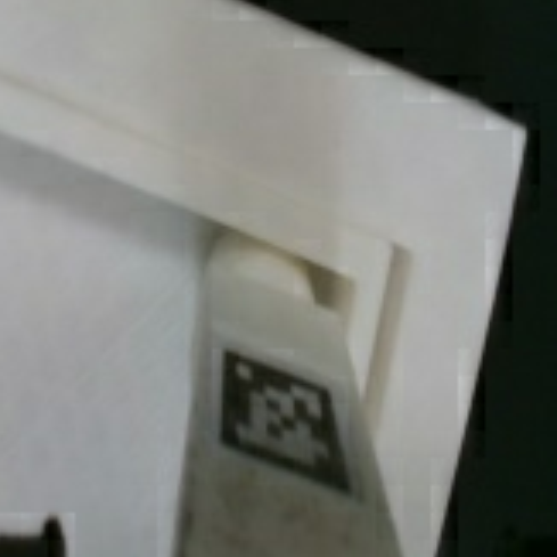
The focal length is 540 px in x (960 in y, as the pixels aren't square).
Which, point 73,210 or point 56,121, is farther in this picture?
point 73,210

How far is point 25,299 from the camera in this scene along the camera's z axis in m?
0.14

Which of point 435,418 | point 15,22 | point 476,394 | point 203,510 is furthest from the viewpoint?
point 476,394

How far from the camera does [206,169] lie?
11.6cm

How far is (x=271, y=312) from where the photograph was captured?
0.11 metres

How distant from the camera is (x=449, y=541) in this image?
16.9 centimetres

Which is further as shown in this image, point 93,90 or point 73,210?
point 73,210

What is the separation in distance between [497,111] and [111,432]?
0.383ft

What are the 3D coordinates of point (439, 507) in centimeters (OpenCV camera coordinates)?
(3.8, 3.1, 13.2)

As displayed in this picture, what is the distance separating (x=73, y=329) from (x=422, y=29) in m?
0.10

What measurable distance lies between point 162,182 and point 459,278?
0.220ft

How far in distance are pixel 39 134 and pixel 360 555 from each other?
83mm

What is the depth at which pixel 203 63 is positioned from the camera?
11.2 cm

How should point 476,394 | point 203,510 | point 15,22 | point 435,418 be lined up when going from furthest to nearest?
point 476,394
point 435,418
point 15,22
point 203,510

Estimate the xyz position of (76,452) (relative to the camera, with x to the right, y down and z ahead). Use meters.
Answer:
(-0.058, 0.028, 0.153)

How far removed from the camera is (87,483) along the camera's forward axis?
0.15 meters

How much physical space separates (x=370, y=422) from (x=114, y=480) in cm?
7.6

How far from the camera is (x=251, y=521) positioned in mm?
70

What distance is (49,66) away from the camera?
0.11 metres

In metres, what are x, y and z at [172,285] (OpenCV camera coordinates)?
(-0.029, 0.001, 0.146)

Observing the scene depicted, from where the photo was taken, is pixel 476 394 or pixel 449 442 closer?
pixel 449 442

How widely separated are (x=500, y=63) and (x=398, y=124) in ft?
0.14

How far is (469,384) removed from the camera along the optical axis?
12.8 centimetres
